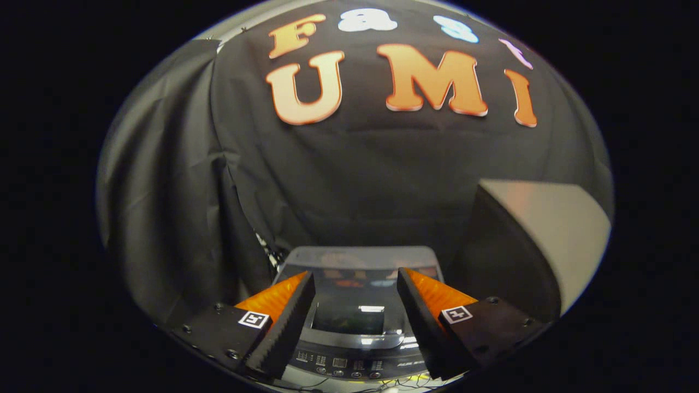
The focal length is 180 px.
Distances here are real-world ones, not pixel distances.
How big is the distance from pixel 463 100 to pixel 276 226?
1009 mm

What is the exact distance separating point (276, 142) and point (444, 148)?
0.633 meters

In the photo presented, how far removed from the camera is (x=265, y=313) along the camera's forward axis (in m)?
0.070

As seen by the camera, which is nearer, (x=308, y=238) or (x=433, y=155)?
(x=433, y=155)

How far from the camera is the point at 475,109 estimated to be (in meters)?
0.410

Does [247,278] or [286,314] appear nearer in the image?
[286,314]

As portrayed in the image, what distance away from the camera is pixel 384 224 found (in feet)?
2.330

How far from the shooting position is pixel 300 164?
0.655m

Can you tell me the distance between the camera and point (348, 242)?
31.50 inches

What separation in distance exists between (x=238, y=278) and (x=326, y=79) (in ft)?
3.472

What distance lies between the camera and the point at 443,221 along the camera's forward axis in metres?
0.652

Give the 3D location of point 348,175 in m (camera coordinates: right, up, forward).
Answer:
(-0.021, 0.100, 0.638)

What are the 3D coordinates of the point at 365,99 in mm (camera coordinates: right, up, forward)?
(34, 372, 480)

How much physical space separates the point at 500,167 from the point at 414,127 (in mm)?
386

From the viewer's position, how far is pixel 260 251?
0.768 metres

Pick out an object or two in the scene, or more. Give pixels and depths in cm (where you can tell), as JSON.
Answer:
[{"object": "lid", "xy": [357, 278]}, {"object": "black cloth wall", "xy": [355, 180], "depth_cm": 64.2}, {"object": "washing machine", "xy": [355, 333]}]

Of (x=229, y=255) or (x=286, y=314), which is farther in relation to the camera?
(x=229, y=255)

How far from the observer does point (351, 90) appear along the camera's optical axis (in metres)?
0.470
